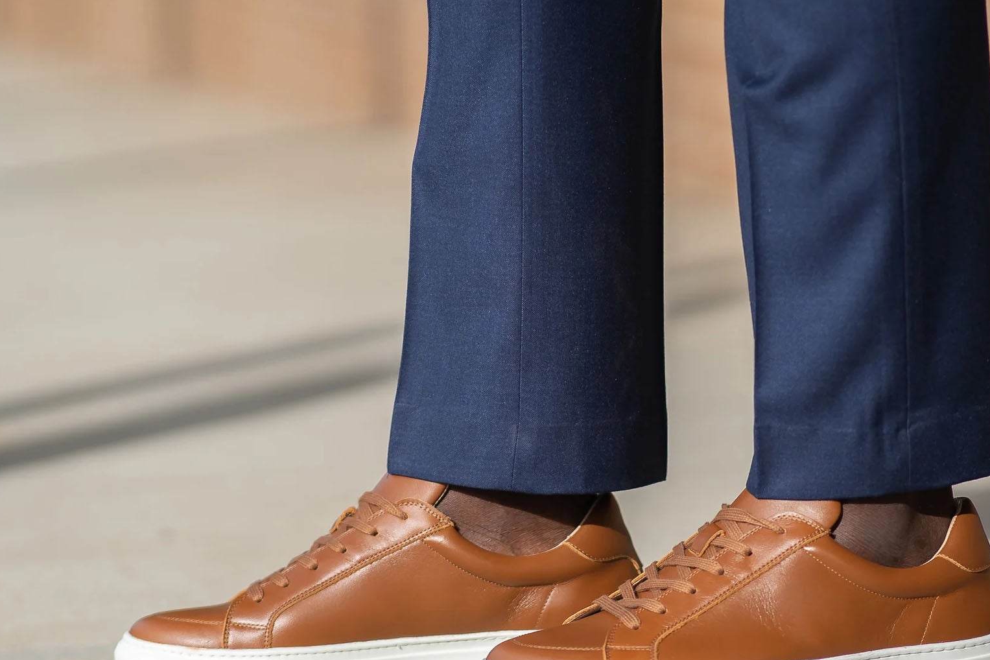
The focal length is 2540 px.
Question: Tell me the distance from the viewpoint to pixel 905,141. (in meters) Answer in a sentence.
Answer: The camera is separated from pixel 905,141 by 1.337 meters.

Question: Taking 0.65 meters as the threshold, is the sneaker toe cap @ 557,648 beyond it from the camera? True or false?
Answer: true

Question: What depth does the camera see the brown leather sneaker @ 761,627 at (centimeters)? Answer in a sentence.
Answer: The camera sees the brown leather sneaker @ 761,627 at a depth of 137.2 centimeters.

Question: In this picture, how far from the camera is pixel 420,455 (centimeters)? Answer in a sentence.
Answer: From the lens, pixel 420,455 is about 147.3 centimeters away.

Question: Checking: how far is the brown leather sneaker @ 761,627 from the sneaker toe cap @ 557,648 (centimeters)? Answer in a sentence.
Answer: From the brown leather sneaker @ 761,627 to the sneaker toe cap @ 557,648 it is 11.1 centimeters.

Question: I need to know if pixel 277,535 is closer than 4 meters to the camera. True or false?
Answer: true

